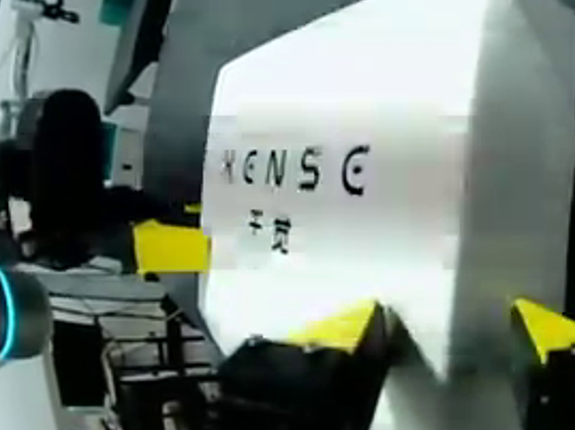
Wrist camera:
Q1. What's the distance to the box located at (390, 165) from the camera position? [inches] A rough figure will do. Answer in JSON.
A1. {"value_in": 5}

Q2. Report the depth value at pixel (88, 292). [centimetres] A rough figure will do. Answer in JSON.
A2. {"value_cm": 169}

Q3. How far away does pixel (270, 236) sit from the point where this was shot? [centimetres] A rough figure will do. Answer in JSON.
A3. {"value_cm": 18}

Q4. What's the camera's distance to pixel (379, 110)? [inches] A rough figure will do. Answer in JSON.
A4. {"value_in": 5}

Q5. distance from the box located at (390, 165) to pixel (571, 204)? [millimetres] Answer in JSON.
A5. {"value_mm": 55}

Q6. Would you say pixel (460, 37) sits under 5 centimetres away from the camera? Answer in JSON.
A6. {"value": false}

